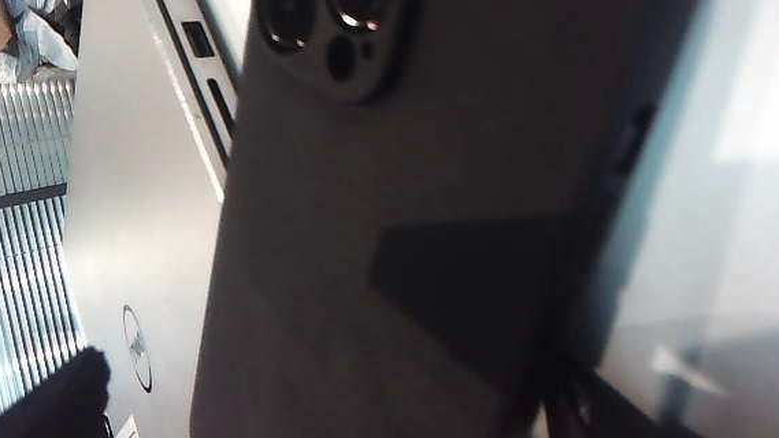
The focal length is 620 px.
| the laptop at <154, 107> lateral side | left |
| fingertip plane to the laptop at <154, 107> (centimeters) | 10.6 |
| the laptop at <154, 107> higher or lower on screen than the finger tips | higher |
